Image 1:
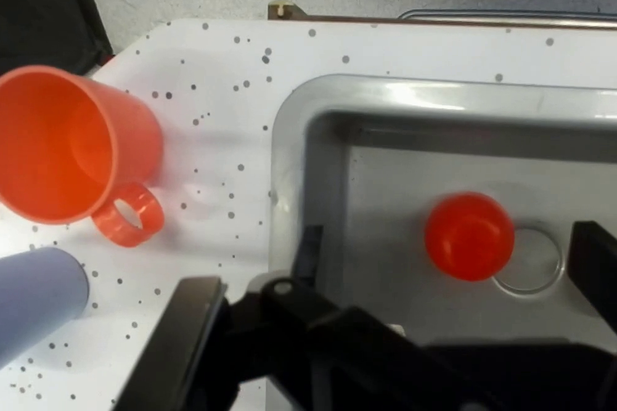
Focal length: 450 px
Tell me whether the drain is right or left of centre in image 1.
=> right
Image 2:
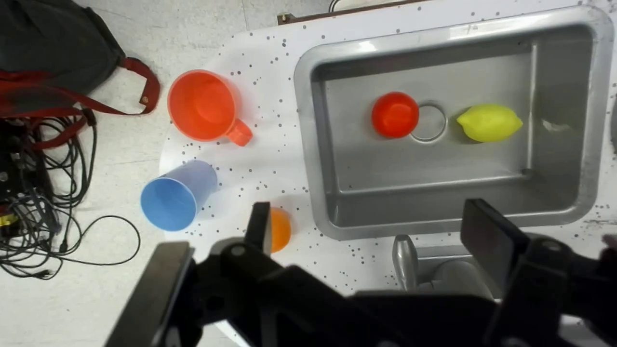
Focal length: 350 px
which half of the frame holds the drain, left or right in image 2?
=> right
